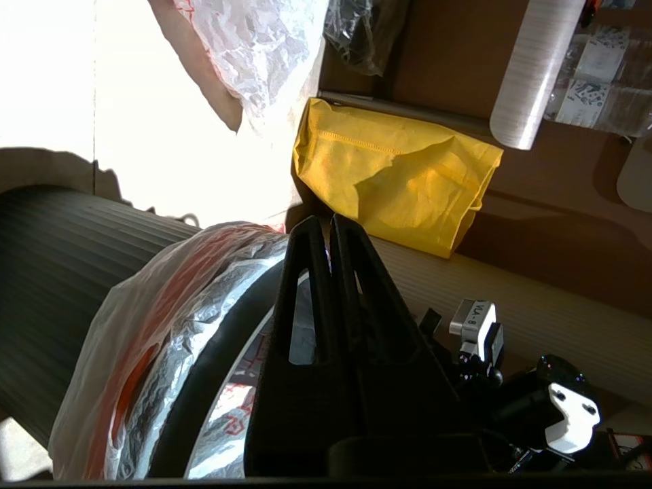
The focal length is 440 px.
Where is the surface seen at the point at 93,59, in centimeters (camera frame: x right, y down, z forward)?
(-22.3, -17.8, 40.2)

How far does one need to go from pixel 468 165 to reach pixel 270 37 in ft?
1.36

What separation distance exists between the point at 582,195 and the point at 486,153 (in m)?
0.36

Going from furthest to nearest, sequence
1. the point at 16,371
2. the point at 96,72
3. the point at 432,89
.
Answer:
1. the point at 432,89
2. the point at 96,72
3. the point at 16,371

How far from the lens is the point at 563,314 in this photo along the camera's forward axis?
2.582 ft

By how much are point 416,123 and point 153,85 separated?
429 millimetres

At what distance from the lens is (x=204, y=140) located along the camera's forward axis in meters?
0.59

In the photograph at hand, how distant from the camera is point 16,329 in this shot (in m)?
0.29

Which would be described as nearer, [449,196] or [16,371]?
[16,371]

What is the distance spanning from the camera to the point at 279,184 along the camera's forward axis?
82.3 centimetres

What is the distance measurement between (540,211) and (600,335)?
0.30m

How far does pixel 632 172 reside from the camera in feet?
2.94

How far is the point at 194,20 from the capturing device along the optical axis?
45.0 cm

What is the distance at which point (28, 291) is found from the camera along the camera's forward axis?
0.961 ft

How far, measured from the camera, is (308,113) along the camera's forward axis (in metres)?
0.79

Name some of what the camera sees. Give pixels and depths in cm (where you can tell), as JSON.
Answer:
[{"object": "bin", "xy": [174, 353]}, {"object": "yellow tote bag", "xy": [396, 176], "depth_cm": 78.2}]

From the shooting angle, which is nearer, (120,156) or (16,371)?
(16,371)

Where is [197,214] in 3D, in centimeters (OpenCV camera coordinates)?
(-19.1, -4.4, 63.8)
